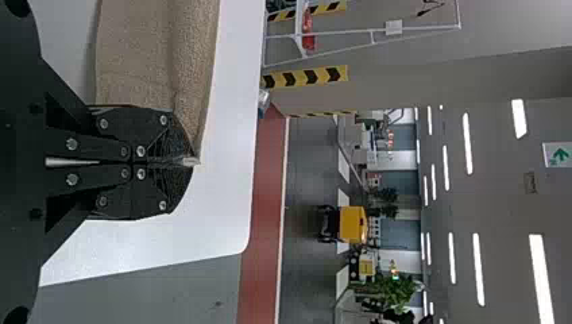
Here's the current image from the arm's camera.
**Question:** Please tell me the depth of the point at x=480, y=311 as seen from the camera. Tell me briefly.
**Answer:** I'd estimate 17.4 ft.

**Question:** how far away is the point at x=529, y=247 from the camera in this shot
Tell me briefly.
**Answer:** The point at x=529, y=247 sits about 11.5 ft away.

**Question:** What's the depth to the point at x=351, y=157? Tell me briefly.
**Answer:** Depth: 27.9 ft.

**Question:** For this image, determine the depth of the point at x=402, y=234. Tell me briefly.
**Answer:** It's 44.3 ft away.

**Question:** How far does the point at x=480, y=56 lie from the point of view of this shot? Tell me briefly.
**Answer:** It's roughly 6.6 ft from the lens.

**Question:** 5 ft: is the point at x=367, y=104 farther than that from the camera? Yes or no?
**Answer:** Yes

